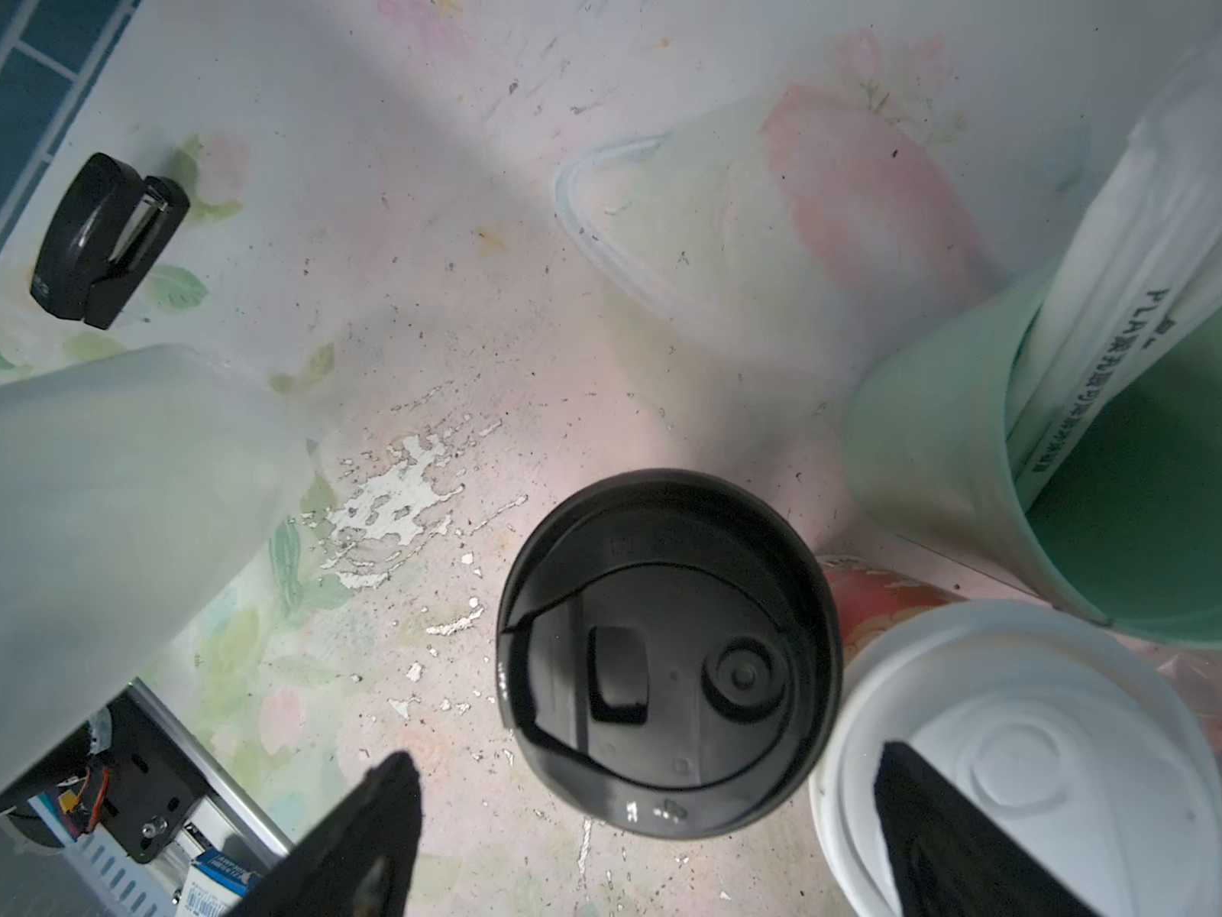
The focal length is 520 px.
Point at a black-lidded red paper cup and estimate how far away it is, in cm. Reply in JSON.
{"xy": [667, 650], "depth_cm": 11.8}
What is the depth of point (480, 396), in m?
0.319
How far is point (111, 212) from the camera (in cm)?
31.4
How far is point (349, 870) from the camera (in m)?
0.072
